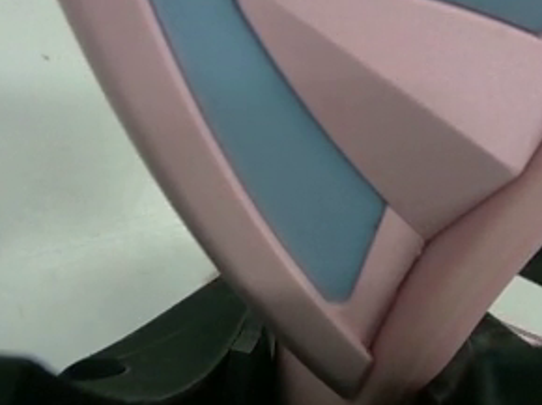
Measured from the camera, the point at (236,38) is 61mm away.
The point at (236,38) and the point at (232,71) are 3mm apart.
The point at (126,223) and the point at (541,204) sit about 421mm from each other.
For the point at (135,174) versus the point at (232,71), closer to the camera is the point at (232,71).
Seen from the camera, of the point at (126,223) and the point at (541,204) the further one is the point at (126,223).
Between the point at (185,140) and the point at (4,243), the one that comes first in depth is the point at (185,140).
